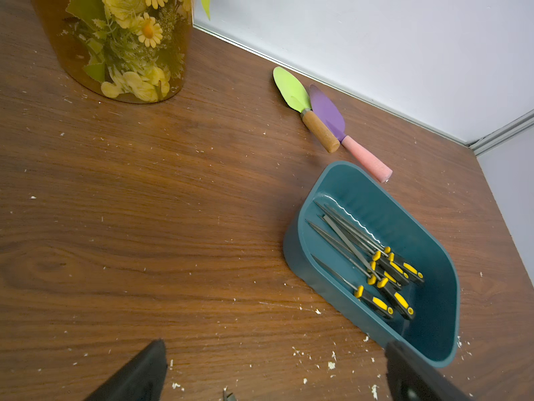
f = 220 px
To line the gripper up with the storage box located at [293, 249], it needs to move 0.024 m right.
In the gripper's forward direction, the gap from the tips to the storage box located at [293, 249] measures 0.148 m.
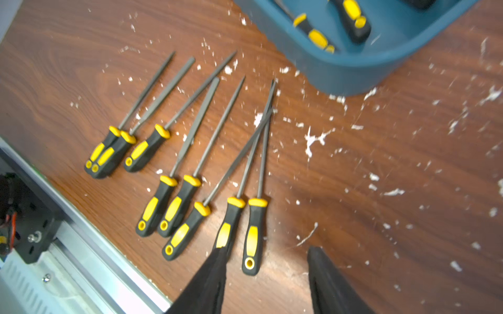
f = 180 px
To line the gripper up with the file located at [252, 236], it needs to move 0.008 m left.
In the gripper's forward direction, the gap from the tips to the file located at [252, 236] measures 0.049 m.
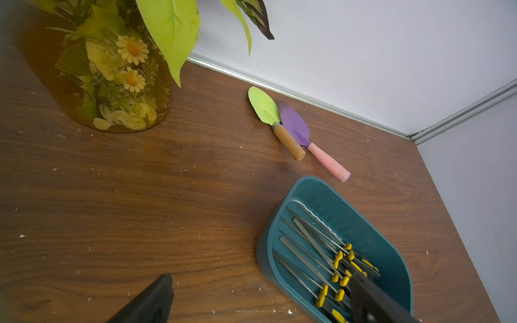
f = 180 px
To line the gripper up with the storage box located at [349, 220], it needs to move 0.157 m right.
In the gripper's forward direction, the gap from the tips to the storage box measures 0.184 m.
